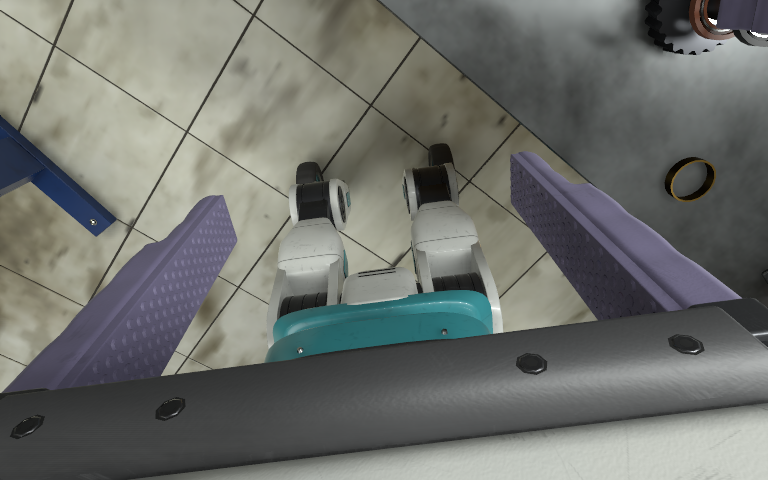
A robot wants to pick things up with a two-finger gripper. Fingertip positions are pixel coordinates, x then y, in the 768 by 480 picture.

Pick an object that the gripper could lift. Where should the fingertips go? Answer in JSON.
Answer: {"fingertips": [[666, 205], [709, 150]]}

